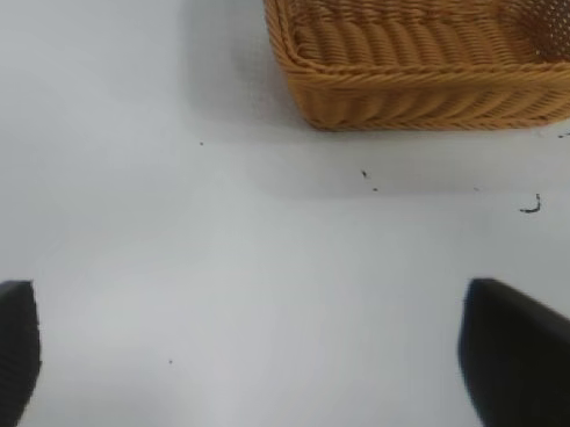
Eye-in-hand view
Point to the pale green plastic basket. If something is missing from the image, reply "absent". absent
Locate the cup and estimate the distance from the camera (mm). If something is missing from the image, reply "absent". absent
